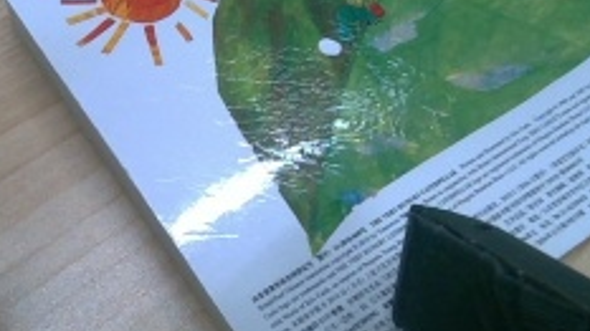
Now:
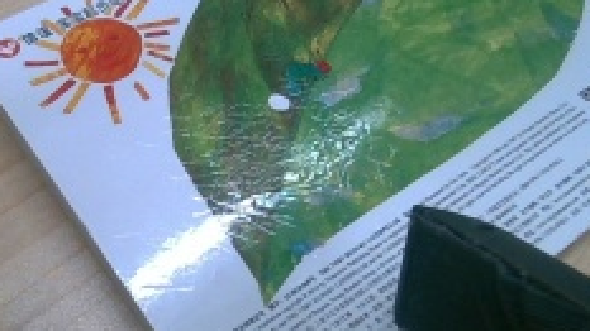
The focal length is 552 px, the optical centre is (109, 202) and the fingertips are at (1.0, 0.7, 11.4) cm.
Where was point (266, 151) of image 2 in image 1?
[315, 97]
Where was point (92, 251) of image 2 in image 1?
[131, 197]
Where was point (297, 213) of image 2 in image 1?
[348, 162]
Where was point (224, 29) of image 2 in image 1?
out of view
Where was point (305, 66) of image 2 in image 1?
[357, 10]
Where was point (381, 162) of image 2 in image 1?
[437, 112]
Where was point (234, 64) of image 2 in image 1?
[282, 6]
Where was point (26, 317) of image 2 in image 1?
[61, 263]
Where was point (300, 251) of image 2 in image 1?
[350, 201]
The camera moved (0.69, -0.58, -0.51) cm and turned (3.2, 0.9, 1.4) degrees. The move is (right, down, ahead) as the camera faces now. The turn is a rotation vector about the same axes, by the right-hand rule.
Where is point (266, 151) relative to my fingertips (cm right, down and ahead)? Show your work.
Match in image 1: (315, 97)
Lens distortion: small
Corrected for the turn = (315, 97) rotated by (-3.2, -0.9, -1.4) degrees = (301, 124)
Parallax in x = 301 - 266 = 35 px
Pixels from centre = 301 - 109 = 192 px
Depth = (focal length * move right - pixels from centre * move ahead) / parallax = (552 * 0.69 - 192 * (-0.51)) / 35 = (380.88 - (-97.92)) / 35 = 478.8 / 35 = 13.7 cm
Right of the camera = (x - centre x) * depth / focal length = (266 - 109) * 13.7 / 552 = 3.9 cm
Down from the camera = (y - centre y) * depth / focal length = (151 - 202) * 13.7 / 552 = -1.3 cm
Offset = (right, down, depth) - fingertips = (3.9, -1.3, 13.7) - (1.0, 0.7, 11.4) = (2.9, -2.0, 2.3) cm
Would closing now pinch that exact spot? no
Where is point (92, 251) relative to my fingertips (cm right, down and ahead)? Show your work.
Match in image 1: (131, 197)
Lens distortion: small
Corrected for the turn = (131, 197) rotated by (-3.2, -0.9, -1.4) degrees = (123, 227)
Parallax in x = 123 - 92 = 31 px
Pixels from centre = 123 - 109 = 14 px
Depth = (focal length * move right - pixels from centre * move ahead) / parallax = (552 * 0.69 - 14 * (-0.51)) / 31 = (380.88 - (-7.14)) / 31 = 388.02 / 31 = 12.5 cm
Right of the camera = (x - centre x) * depth / focal length = (92 - 109) * 12.5 / 552 = -0.4 cm
Down from the camera = (y - centre y) * depth / focal length = (251 - 202) * 12.5 / 552 = 1.1 cm
Offset = (right, down, depth) - fingertips = (-0.4, 1.1, 12.5) - (1.0, 0.7, 11.4) = (-1.4, 0.4, 1.1) cm
Would closing now pinch that exact spot? maybe
